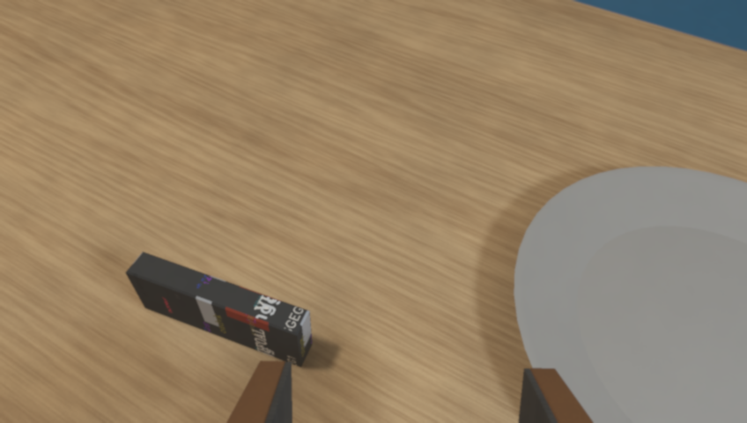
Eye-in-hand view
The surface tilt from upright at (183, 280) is 90 degrees.
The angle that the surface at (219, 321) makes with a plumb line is 0 degrees.
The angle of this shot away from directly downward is 41 degrees.
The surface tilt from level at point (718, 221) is 21 degrees.
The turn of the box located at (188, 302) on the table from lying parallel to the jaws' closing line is 19 degrees.
